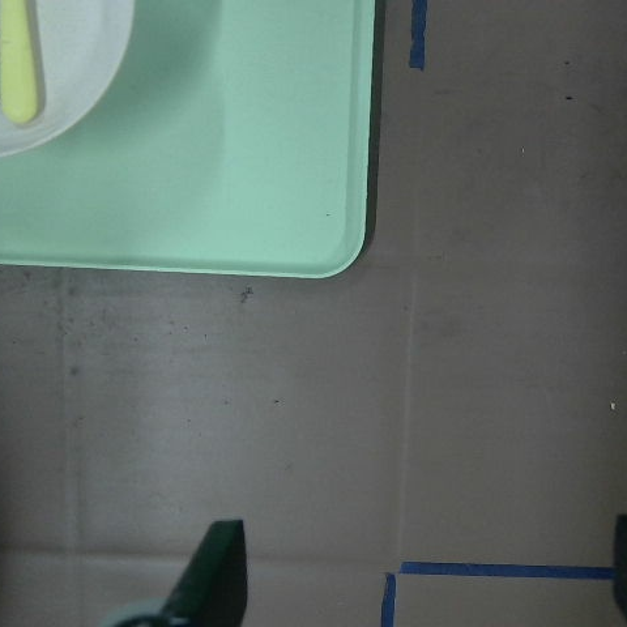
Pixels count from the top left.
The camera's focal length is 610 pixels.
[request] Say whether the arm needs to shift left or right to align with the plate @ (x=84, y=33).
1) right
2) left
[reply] 2
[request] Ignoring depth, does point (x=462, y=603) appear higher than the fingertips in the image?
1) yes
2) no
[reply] 2
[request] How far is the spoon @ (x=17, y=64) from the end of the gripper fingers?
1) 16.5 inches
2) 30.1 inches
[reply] 1
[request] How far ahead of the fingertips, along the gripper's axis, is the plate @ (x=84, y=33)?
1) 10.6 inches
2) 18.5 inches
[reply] 1
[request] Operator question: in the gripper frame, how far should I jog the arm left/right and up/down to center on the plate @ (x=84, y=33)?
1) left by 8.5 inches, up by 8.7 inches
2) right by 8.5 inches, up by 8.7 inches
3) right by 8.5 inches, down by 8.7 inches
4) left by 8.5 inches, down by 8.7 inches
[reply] 1
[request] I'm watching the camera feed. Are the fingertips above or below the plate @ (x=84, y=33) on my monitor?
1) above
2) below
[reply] 2
